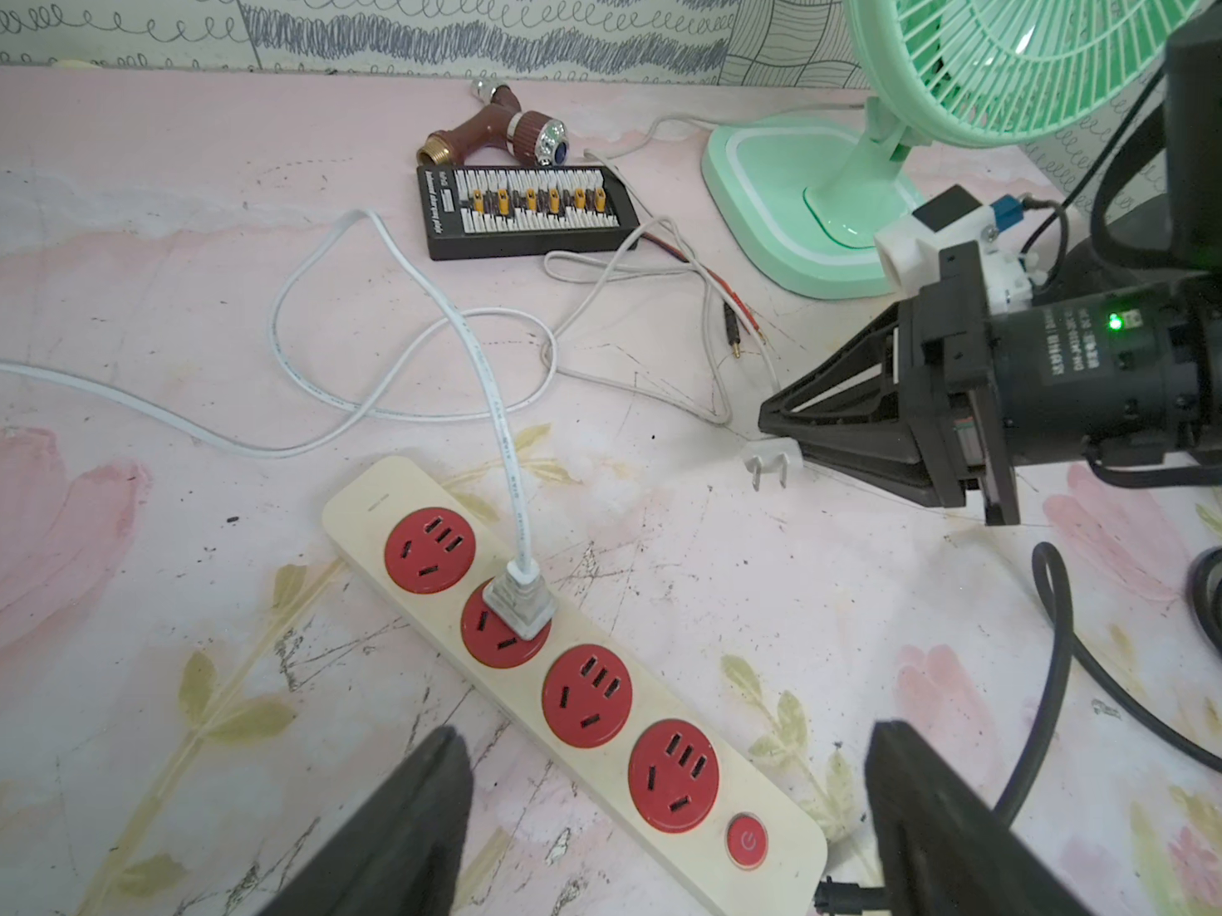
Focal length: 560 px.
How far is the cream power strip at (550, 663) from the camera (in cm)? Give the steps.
Physical size ≈ 25.0 cm
Opposite edges: (356, 477), (808, 910)
Size in pixels = √((808 − 356)² + (910 − 477)²) = 626 px
Depth = focal length × physical size / size in pixels = 560 × 25.0 / 626 = 22.4 cm
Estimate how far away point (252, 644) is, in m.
0.239
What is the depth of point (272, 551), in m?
0.258
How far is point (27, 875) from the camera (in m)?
0.191
